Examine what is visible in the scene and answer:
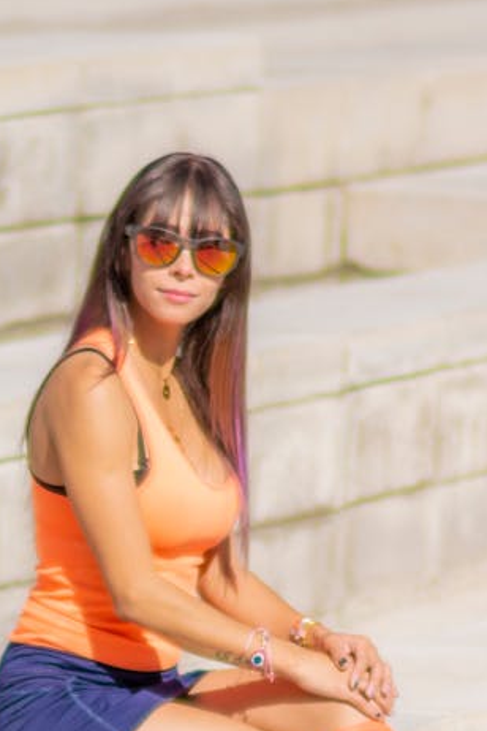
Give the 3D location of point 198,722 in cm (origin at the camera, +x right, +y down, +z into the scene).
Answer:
(-7, 58, 910)

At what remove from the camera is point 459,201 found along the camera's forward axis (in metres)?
14.9

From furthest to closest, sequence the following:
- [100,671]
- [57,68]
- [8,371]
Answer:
1. [57,68]
2. [8,371]
3. [100,671]

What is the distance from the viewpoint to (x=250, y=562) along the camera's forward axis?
11.7 metres

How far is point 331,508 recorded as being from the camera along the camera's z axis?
12.1 m

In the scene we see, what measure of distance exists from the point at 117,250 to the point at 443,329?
3.41 meters

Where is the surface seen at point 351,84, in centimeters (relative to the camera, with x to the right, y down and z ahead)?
(29, -76, 1528)

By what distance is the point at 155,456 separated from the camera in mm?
9388

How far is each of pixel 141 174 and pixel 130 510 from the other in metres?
0.57

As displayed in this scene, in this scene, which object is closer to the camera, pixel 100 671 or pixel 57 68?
pixel 100 671

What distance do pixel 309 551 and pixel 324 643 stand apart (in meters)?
2.52

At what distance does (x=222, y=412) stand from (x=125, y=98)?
4.40 meters

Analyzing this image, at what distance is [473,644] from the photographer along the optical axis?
446 inches

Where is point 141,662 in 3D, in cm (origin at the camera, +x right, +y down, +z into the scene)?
(-17, 50, 948)

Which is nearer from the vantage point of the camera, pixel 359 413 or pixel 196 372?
pixel 196 372

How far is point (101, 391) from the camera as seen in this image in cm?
913

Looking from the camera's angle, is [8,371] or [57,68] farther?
[57,68]

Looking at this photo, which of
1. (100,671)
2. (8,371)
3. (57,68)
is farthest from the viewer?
(57,68)

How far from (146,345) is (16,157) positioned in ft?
12.5

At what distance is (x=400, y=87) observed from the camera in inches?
619

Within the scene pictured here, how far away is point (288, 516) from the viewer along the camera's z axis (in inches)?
468

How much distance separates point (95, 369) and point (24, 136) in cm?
416

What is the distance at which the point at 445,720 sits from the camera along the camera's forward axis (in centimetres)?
1017
